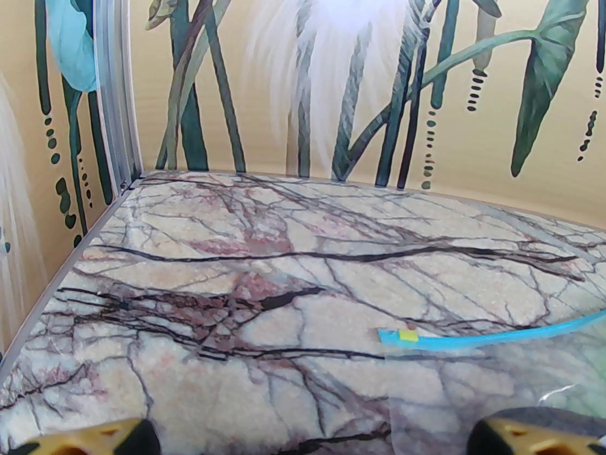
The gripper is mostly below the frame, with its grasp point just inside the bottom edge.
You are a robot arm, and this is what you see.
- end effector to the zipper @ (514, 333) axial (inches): 5
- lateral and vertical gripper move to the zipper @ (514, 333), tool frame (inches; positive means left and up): (-7, -3)
